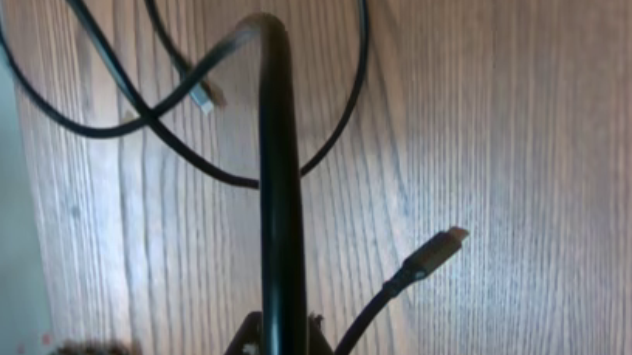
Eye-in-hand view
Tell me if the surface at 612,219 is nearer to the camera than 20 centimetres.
nope
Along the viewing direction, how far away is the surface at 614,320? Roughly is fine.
approximately 33 centimetres
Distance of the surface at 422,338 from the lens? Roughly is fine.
approximately 34 centimetres
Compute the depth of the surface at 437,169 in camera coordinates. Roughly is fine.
approximately 32 centimetres
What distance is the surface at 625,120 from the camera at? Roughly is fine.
approximately 31 centimetres
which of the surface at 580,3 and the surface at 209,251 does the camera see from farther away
the surface at 209,251
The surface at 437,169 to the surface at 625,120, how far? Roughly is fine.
approximately 11 centimetres
